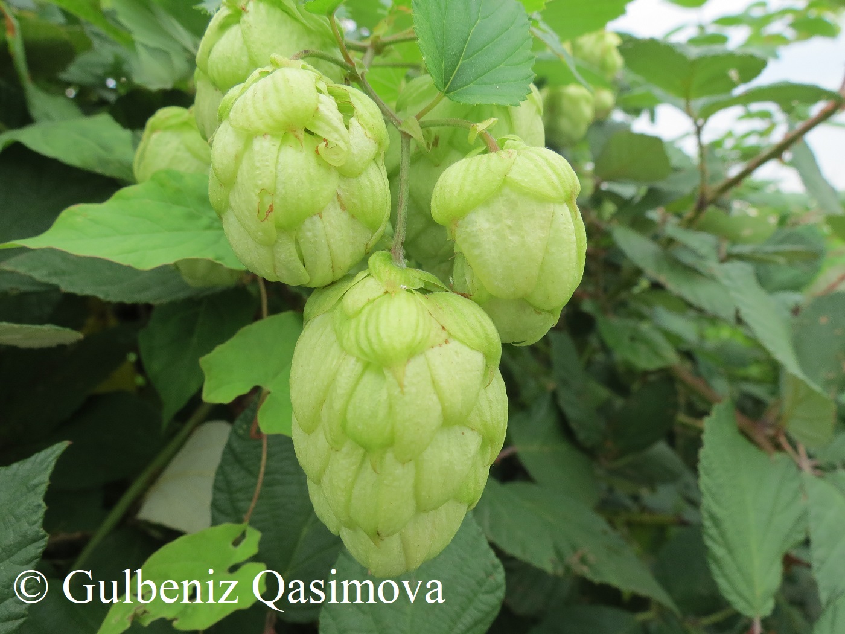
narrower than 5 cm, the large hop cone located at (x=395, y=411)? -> Yes
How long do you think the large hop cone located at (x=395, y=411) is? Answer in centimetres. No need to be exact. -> About 4 cm
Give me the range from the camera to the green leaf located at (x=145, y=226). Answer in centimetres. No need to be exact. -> About 11 cm
